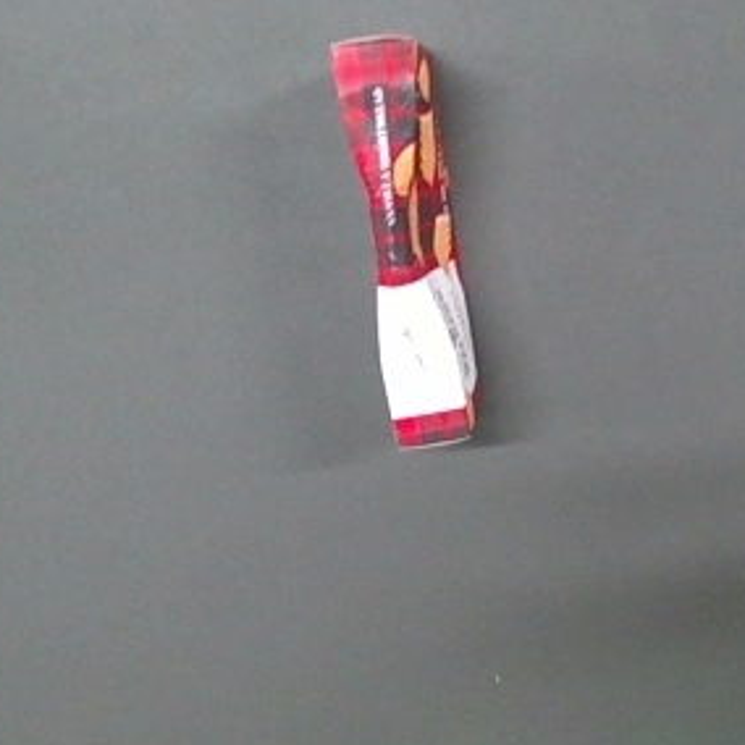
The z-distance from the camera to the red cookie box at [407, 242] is 54 centimetres.
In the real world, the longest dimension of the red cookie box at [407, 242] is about 22 centimetres.
